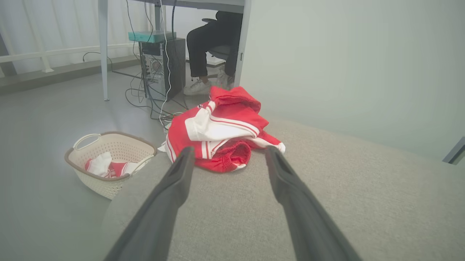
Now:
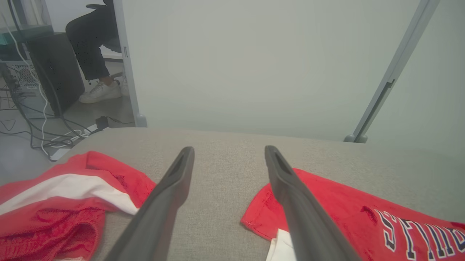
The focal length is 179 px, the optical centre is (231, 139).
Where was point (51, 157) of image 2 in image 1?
[165, 127]
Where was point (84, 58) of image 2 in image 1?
[194, 60]
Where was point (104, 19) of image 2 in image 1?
[214, 31]
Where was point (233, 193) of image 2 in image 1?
[328, 159]
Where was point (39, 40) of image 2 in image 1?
[170, 42]
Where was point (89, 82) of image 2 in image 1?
[192, 78]
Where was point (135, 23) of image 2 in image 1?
[254, 35]
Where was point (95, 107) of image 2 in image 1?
[192, 99]
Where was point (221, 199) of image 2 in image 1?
[320, 160]
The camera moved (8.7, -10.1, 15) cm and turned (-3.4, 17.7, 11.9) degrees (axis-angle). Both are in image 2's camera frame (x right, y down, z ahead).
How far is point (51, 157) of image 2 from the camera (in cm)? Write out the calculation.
Match in image 1: (165, 127)
Lens distortion: too large to triangulate
Depth ~ 82.1 cm
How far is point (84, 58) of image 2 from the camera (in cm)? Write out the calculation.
Match in image 1: (194, 60)
Lens distortion: too large to triangulate
Depth ~ 121.1 cm
